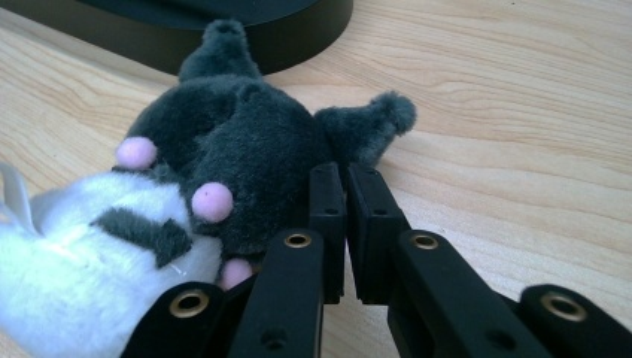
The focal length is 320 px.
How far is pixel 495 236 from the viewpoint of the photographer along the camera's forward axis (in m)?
0.124

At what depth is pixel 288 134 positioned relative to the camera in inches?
3.80

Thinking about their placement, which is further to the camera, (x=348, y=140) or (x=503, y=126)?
(x=503, y=126)

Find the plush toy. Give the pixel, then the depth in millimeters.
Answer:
[201,185], 84 millimeters

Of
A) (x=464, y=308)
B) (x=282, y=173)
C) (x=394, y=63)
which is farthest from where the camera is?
(x=394, y=63)

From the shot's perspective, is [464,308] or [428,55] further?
[428,55]

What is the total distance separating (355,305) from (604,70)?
187 mm

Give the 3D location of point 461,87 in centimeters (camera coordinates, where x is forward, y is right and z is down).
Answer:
(16.8, 7.7, -4.8)

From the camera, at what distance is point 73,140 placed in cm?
15.4

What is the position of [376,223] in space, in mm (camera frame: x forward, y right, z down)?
(74, 14, 10)

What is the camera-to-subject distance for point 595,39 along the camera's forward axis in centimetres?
18.9

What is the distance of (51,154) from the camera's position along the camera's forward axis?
0.150 meters

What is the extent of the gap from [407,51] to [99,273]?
180 mm

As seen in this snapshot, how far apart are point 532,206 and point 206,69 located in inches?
5.47

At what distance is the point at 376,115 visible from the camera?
115 mm

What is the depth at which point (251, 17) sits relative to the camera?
203 millimetres

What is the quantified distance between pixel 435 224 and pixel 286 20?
0.380 ft

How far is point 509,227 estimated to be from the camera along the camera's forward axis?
12.6cm
